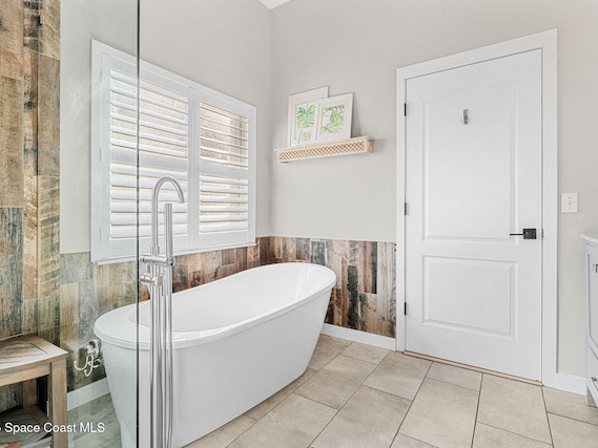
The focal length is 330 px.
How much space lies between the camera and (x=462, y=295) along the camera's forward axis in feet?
7.72

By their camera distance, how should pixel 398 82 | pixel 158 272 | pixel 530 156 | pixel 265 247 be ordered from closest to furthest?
pixel 158 272 → pixel 530 156 → pixel 398 82 → pixel 265 247

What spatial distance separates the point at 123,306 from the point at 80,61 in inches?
27.5

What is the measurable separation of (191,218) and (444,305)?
197 cm

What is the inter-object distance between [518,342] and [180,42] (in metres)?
3.12

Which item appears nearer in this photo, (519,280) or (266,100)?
(519,280)

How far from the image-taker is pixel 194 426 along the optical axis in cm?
154

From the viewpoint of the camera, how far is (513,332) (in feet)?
7.17

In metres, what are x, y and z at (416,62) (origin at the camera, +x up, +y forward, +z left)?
(1.22, 2.51, -0.89)

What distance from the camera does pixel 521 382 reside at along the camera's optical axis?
213 centimetres

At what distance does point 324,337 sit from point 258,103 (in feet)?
7.35

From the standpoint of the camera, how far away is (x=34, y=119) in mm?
864

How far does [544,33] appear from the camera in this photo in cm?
206

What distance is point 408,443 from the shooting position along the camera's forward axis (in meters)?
1.58

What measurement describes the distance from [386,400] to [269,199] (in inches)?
79.6

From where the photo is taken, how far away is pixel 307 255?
3068 mm

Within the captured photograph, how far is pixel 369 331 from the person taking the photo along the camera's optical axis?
2755mm

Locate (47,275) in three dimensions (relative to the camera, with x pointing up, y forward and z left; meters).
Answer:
(-0.14, 0.89, 0.67)

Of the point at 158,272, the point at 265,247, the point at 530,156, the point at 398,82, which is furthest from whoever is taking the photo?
the point at 265,247

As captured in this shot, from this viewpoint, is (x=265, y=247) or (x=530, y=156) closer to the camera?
(x=530, y=156)

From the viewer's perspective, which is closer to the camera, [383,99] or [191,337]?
[191,337]

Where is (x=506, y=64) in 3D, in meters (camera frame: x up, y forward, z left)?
(1.05, 2.18, -1.36)

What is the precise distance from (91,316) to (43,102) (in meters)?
0.60
